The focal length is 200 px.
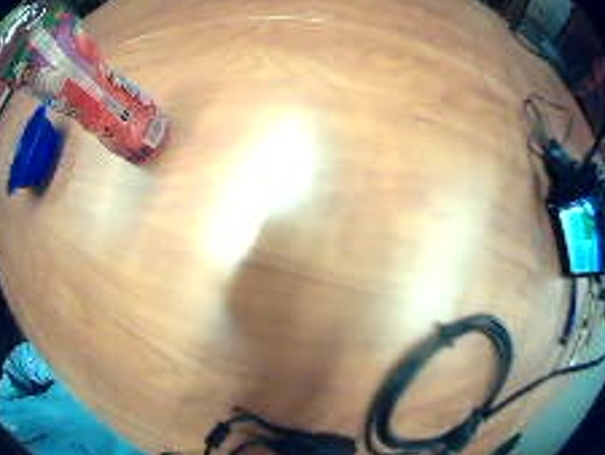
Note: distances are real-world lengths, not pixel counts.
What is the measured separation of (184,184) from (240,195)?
51 millimetres

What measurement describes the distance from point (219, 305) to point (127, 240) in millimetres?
103

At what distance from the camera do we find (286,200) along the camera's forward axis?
14.1cm

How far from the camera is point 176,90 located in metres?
0.161

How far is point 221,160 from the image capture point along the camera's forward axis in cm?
14.7

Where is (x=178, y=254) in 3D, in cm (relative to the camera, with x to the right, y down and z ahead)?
(-9.3, 2.2, 13.7)

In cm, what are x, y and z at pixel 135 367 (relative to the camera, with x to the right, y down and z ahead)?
(-14.6, 13.3, 12.3)

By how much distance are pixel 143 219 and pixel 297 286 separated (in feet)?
0.455

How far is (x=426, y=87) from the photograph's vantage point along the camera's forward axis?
0.478 feet

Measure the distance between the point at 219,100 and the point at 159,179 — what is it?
0.089m

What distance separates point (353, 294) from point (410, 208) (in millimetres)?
71

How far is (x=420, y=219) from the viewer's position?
5.34 inches

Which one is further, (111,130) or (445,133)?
(445,133)

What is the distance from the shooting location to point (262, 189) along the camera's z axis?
143 mm

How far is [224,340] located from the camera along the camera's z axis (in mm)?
129

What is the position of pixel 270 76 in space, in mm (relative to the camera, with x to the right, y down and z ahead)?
(-26, -138, 155)

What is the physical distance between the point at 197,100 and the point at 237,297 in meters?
0.181

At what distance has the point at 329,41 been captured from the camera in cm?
15.8

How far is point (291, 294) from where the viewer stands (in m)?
0.133
